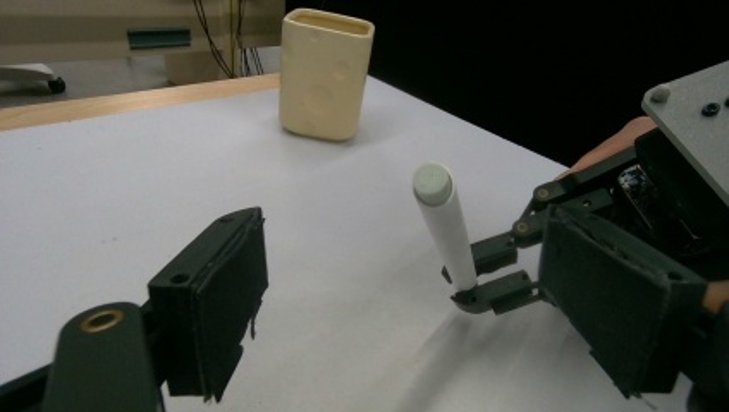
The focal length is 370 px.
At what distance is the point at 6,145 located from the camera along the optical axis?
293mm

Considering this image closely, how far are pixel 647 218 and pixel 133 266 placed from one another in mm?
275

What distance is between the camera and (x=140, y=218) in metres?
0.26

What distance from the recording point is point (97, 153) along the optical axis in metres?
0.30

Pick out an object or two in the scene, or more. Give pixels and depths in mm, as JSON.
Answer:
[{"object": "pen", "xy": [444, 225], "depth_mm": 123}]

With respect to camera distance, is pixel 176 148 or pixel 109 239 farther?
pixel 176 148

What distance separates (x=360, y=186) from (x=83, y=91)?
6.296ft

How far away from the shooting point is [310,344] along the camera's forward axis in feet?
0.67

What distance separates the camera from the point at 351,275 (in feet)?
0.82

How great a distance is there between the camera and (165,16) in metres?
1.27

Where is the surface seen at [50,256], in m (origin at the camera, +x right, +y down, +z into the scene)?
(-0.186, 0.030, 0.218)

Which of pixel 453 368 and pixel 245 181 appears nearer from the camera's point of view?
pixel 453 368

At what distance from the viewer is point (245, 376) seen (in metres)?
0.18

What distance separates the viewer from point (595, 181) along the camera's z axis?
0.621ft

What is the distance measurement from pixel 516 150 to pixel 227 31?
1363 mm

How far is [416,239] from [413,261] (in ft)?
0.08

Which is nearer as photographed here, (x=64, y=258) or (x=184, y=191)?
(x=64, y=258)

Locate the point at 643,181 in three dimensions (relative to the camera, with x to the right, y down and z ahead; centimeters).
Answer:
(13.4, -1.2, 17.7)
